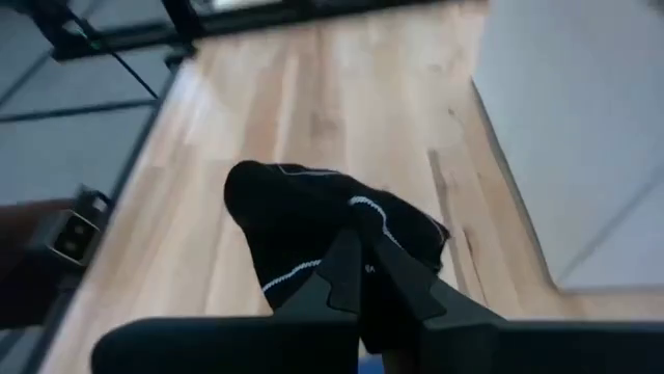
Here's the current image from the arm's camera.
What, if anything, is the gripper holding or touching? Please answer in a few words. Black fabric with white stitching
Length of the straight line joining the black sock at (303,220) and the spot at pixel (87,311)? I'd say 31.6 centimetres.
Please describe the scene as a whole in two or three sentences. A dark gripper is at a piece of black fabric with white stitching, above a light wooden surface. A large white, flat-sided object stands on the right, and a dark device is partly visible at the left edge. Black bars and a grey floor can be seen beyond the wooden surface at the upper left.
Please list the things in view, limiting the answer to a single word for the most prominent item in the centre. Fabric
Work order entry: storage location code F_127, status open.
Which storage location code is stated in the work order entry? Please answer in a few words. F_127
